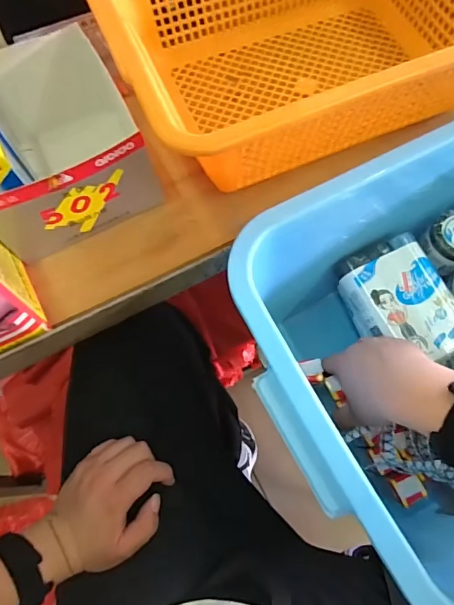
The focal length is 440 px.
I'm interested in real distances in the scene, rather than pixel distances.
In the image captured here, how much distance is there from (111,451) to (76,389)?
0.441 feet

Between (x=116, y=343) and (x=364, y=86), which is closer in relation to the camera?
(x=364, y=86)

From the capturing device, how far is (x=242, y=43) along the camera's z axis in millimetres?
492

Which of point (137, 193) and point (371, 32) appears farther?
point (371, 32)

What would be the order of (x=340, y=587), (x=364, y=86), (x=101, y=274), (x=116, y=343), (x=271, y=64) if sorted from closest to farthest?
(x=364, y=86)
(x=101, y=274)
(x=340, y=587)
(x=271, y=64)
(x=116, y=343)

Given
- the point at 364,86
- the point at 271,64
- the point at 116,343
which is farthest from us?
the point at 116,343

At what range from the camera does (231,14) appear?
1.553ft

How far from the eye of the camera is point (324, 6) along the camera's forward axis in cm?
49.9

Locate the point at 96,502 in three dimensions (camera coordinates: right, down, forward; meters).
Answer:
(-0.116, 0.179, 0.412)

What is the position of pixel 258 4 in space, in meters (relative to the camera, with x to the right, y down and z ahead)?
(0.036, -0.331, 0.475)

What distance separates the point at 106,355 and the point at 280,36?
434mm

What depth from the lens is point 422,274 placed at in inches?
19.33

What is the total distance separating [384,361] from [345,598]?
23.7 cm

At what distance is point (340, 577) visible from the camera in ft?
1.429

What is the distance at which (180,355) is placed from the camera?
58.0 centimetres

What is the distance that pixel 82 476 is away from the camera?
0.433m

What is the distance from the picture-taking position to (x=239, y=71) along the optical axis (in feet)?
1.571

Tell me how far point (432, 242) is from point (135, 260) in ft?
1.163

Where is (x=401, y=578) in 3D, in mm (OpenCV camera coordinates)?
(113, 176, 283)

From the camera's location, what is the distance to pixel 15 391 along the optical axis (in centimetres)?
83.5

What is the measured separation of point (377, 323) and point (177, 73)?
13.91 inches

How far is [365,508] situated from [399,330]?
0.756 feet

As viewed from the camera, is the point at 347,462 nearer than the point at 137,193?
Yes
